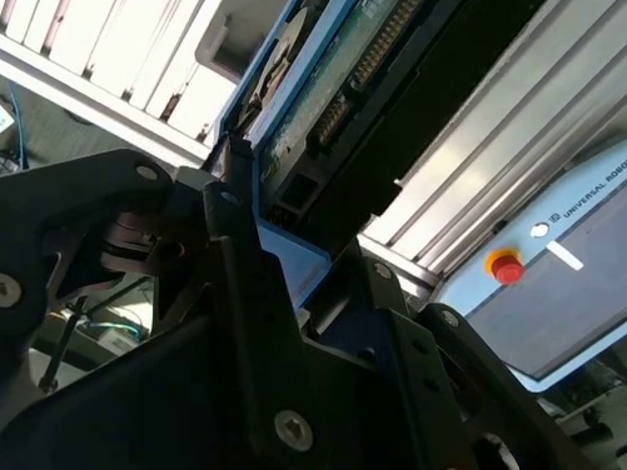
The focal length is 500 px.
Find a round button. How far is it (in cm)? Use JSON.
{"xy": [506, 269], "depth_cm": 50.3}
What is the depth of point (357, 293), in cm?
12.2
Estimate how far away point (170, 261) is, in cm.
11.3
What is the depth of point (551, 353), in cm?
59.7
